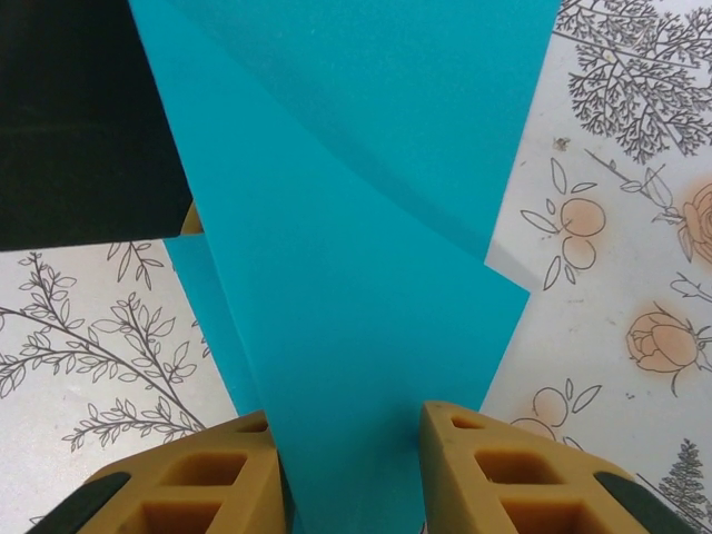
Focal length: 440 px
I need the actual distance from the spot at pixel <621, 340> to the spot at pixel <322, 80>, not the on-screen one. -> It comes to 10.5 cm.
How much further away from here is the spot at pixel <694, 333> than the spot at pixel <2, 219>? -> About 6.6 cm.
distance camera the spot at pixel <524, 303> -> About 11.6 cm from the camera.
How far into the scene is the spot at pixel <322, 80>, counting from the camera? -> Looks like 11.7 cm.
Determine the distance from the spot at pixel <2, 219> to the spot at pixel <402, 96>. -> 9.6 cm or so.
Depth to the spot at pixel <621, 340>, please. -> Around 11.5 cm.
